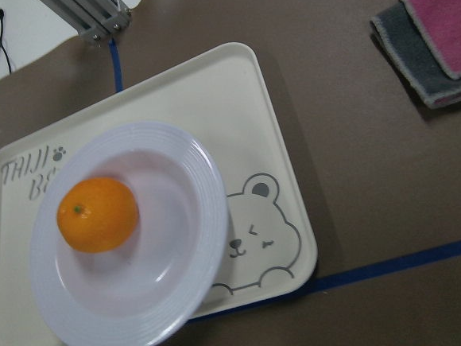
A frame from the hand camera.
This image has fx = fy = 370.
After a vertical flip of this frame, where would the orange at [97, 215] appear: left or right?

left

Would the plate at [129, 294] sit on the left once the photo is rotated through 180 degrees?

no

